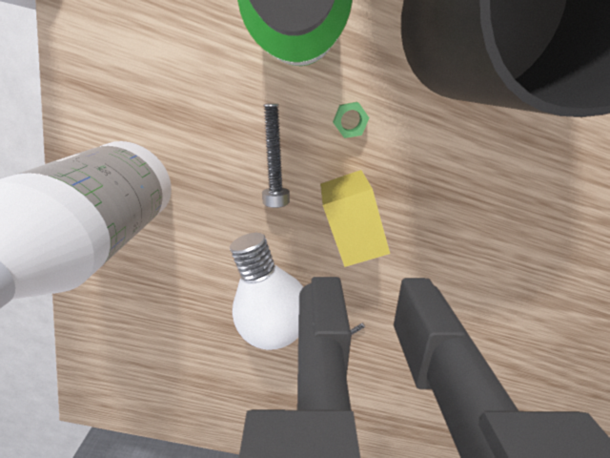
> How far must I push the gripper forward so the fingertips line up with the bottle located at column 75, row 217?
2.8 centimetres
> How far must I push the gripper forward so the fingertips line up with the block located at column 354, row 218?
7.4 centimetres
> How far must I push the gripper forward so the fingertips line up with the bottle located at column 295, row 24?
2.3 centimetres
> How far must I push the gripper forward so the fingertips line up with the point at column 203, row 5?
11.5 centimetres
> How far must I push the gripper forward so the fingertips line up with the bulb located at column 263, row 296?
7.1 centimetres
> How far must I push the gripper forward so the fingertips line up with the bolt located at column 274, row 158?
10.2 centimetres
